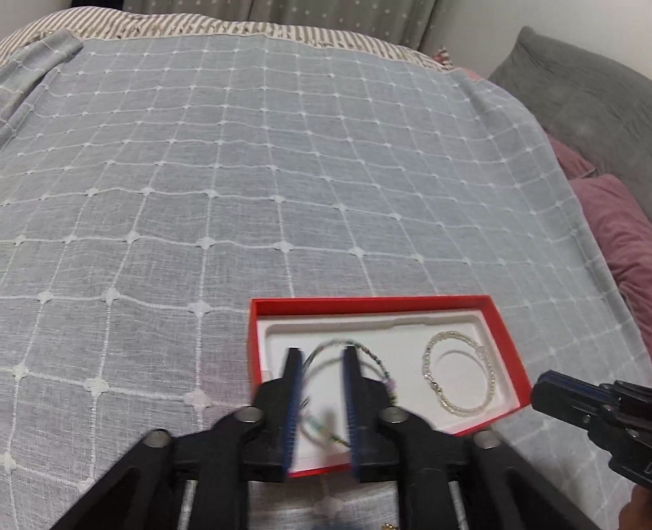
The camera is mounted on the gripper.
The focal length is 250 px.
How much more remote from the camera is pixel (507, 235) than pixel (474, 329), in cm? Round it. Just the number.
20

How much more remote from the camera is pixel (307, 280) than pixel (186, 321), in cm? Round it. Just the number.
5

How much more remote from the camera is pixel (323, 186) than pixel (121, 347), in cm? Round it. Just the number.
19

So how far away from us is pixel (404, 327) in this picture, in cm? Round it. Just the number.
19

